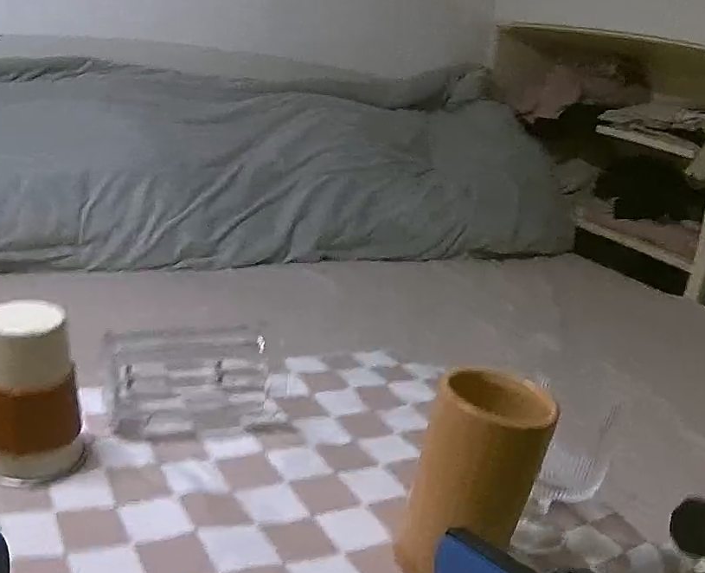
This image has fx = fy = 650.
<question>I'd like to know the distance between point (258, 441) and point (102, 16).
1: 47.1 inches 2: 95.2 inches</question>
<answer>1: 47.1 inches</answer>
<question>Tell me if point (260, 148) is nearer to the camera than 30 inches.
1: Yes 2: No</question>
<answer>2: No</answer>
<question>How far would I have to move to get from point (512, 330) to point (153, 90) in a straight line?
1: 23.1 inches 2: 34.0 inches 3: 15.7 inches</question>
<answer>2: 34.0 inches</answer>
